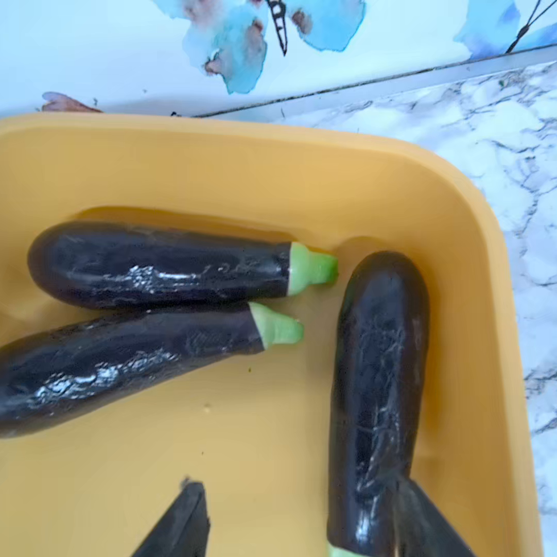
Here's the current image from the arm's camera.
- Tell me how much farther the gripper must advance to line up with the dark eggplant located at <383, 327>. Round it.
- 3 in
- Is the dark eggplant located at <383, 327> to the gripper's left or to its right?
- Right
